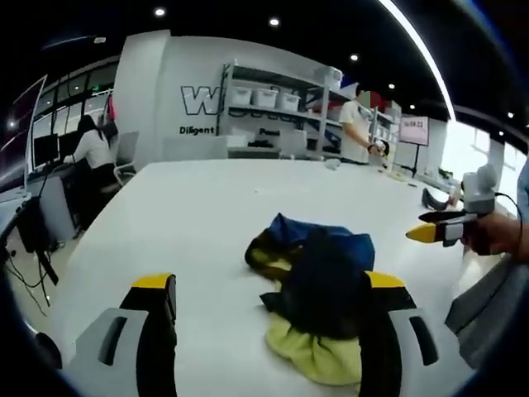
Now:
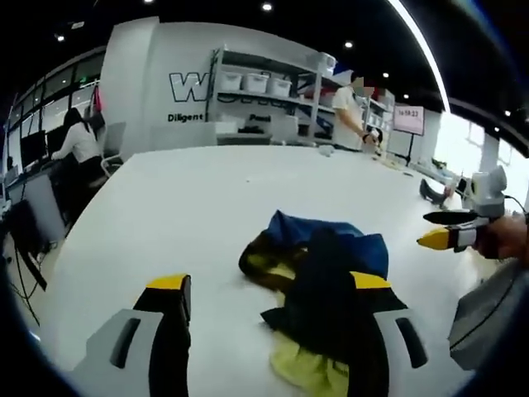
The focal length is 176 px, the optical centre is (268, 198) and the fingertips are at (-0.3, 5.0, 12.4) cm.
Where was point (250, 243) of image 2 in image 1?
[254, 239]
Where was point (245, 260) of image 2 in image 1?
[250, 255]
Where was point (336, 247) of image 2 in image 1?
[328, 245]
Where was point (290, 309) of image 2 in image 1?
[286, 295]
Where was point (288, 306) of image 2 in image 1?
[284, 292]
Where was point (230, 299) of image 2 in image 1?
[233, 286]
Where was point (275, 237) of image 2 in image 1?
[276, 236]
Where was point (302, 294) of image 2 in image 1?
[296, 283]
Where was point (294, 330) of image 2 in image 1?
[289, 312]
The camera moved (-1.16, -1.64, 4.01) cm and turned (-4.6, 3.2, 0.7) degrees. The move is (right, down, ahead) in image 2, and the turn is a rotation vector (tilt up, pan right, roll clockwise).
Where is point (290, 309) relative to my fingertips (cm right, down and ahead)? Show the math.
In image 1: (286, 295)
Lens distortion: too large to triangulate
Depth by eye ≈ 14.8 cm
Right of the camera ≈ 2.2 cm
Down from the camera ≈ 11.0 cm
Offset = (right, down, depth) - fingertips = (2.2, 11.0, 14.8) - (-0.3, 5.0, 12.4) = (2.5, 6.0, 2.4) cm
If I closed now, would that point be between the fingertips? no
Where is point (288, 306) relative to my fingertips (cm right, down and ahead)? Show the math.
In image 1: (284, 292)
Lens distortion: too large to triangulate
Depth by eye ≈ 15.3 cm
Right of the camera ≈ 2.1 cm
Down from the camera ≈ 10.9 cm
Offset = (right, down, depth) - fingertips = (2.1, 10.9, 15.3) - (-0.3, 5.0, 12.4) = (2.4, 5.9, 2.9) cm
If I closed now, would that point be between the fingertips? no
